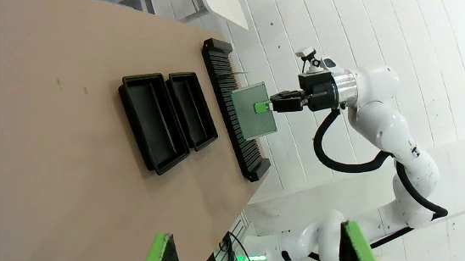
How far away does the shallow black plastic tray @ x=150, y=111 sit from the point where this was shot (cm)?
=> It's 60.1 centimeters away.
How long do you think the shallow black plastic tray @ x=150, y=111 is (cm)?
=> I'd guess 19.3 centimeters.
